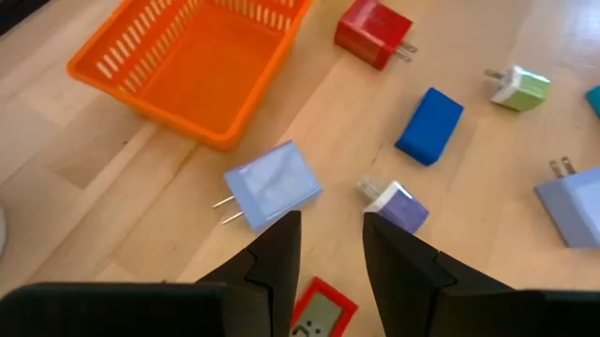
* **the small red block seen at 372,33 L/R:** right
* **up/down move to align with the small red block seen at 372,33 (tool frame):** up: 3.1 inches
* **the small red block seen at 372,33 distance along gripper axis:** 7.5 inches
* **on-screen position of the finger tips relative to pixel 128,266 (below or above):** above
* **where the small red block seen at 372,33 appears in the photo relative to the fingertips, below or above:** above
